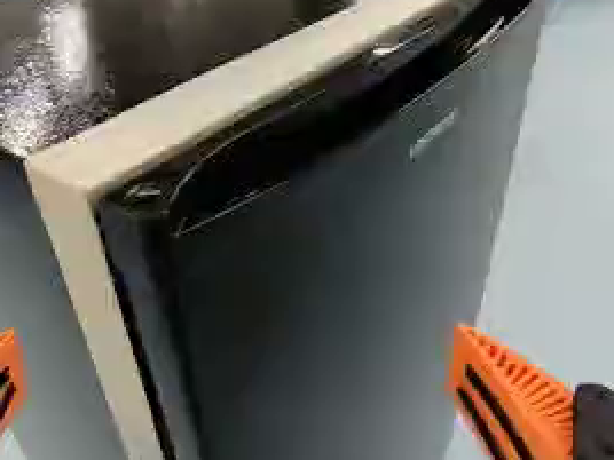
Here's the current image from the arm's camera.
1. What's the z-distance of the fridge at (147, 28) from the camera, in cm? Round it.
Approx. 37 cm.
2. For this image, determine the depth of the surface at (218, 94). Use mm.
Approx. 269 mm.
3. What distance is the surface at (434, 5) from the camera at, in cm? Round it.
Approx. 39 cm.
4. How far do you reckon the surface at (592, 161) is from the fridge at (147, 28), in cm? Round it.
Approx. 175 cm.
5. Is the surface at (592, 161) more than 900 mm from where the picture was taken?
Yes.
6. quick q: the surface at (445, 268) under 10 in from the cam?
No.
